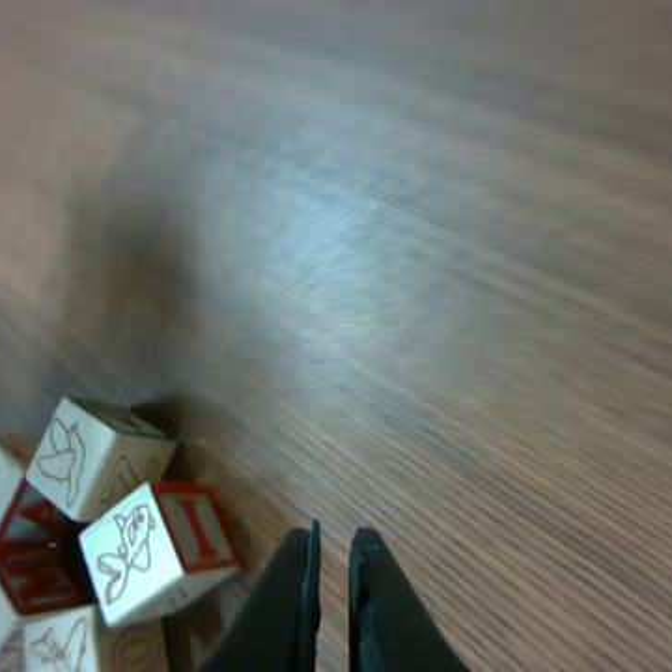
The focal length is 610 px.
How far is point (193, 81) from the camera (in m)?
0.25
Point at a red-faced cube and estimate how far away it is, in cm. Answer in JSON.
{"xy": [0, 510], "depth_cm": 19.6}
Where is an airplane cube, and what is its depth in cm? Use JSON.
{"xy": [71, 643], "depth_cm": 17.2}
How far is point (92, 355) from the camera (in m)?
0.24
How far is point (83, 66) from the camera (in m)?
0.29
